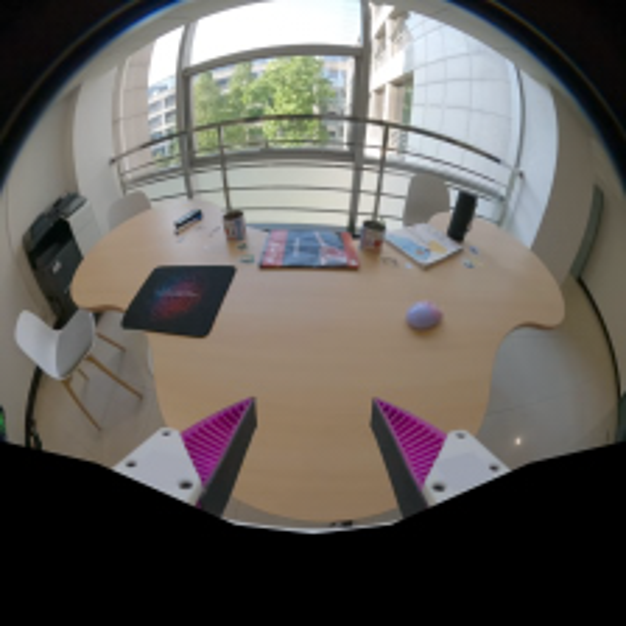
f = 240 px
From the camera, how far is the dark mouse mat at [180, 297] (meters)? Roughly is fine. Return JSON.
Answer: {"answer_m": 0.57}
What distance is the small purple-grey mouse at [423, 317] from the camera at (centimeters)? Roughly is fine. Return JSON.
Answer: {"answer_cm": 51}
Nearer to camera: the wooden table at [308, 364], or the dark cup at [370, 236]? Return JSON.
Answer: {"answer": "wooden table"}
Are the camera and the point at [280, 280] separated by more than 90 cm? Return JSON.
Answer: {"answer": false}
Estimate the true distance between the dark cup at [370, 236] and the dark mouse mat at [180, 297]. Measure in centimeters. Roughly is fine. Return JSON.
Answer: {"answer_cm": 56}
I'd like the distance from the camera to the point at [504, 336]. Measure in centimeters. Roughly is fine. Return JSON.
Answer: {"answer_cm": 51}
